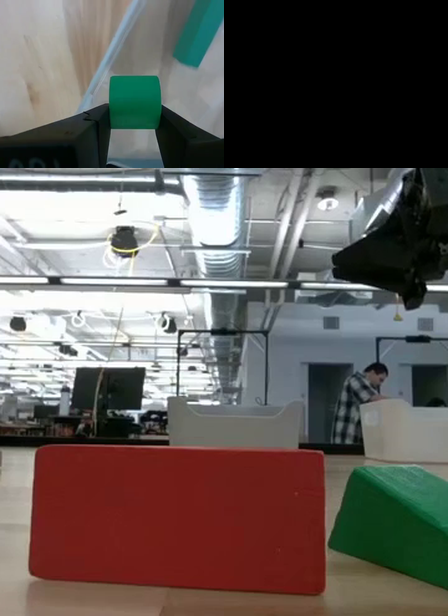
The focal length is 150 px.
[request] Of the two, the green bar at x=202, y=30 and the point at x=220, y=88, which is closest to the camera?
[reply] green bar at x=202, y=30
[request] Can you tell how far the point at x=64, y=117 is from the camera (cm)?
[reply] 17.5
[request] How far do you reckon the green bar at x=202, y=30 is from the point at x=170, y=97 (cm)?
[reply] 7.1
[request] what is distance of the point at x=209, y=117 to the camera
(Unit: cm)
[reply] 16.4
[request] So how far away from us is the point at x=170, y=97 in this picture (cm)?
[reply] 15.7
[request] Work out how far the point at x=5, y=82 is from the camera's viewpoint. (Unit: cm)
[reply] 15.9
